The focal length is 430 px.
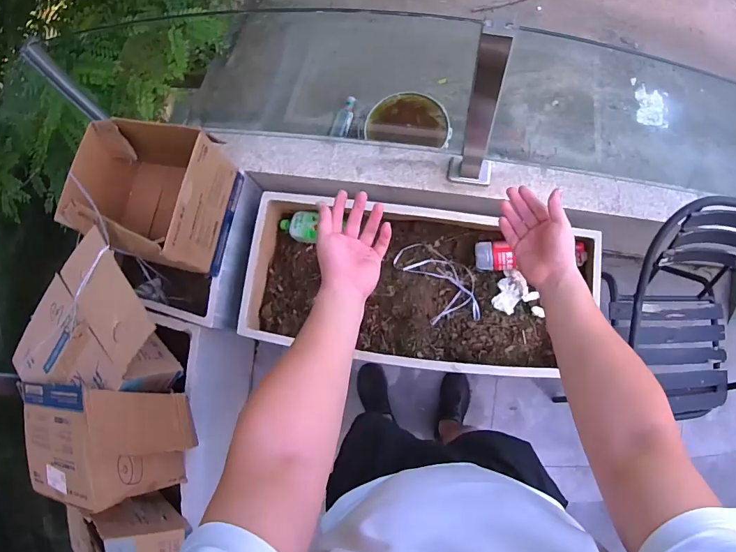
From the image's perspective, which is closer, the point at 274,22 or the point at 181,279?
the point at 181,279

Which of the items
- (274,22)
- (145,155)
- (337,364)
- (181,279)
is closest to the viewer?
(337,364)

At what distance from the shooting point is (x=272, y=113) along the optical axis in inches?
62.94

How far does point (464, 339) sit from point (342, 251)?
2.455 ft

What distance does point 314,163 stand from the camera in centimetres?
121.0

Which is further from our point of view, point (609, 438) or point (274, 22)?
point (274, 22)

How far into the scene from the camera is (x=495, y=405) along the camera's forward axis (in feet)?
4.88

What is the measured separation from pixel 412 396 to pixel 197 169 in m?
1.04

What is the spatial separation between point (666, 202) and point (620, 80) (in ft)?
3.33

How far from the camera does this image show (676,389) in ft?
3.32

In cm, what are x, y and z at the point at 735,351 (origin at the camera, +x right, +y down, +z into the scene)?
(154.3, 39.5, 132.9)

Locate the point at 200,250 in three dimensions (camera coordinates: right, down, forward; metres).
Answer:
(-0.446, -0.054, 1.072)

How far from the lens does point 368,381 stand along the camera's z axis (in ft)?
4.90

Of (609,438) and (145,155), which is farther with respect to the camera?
(145,155)

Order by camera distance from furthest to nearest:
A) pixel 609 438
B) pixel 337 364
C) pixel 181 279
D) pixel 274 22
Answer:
pixel 274 22, pixel 181 279, pixel 337 364, pixel 609 438

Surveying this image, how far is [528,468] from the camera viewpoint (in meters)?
0.65

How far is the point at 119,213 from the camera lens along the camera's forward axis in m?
1.30

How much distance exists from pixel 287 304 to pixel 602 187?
3.323 ft

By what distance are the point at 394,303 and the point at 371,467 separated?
0.67m

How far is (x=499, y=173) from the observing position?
1.14m

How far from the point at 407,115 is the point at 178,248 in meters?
0.88

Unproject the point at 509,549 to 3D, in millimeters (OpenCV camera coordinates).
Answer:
(97, 226, 283)

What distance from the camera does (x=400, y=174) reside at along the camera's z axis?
1172 millimetres
